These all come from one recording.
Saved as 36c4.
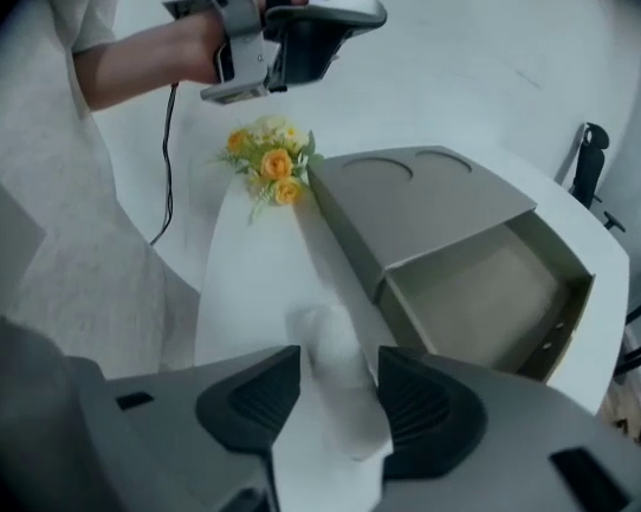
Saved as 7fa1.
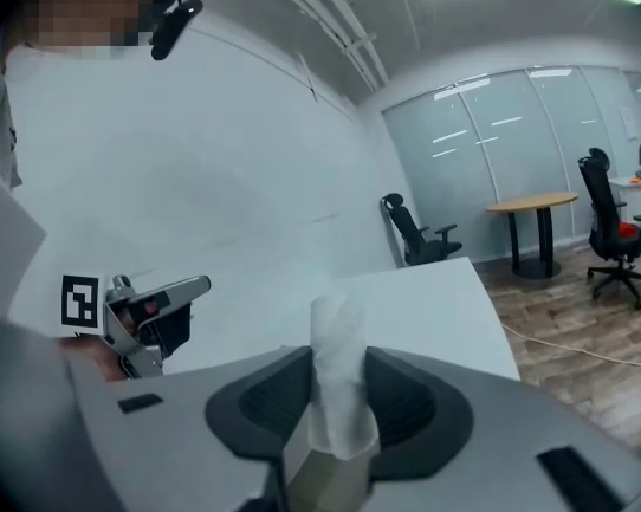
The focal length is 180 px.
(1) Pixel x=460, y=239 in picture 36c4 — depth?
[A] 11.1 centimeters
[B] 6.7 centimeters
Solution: A
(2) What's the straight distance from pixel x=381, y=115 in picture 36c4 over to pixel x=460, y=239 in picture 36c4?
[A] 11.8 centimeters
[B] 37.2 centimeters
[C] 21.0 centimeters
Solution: B
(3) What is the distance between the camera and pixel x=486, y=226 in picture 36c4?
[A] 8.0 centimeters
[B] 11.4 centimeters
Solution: B
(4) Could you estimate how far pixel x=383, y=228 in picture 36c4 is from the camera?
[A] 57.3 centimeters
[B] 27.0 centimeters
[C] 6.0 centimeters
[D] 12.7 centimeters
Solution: D
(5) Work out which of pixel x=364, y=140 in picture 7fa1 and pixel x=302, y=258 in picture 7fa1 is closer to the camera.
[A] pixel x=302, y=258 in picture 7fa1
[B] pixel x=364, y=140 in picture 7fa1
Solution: A
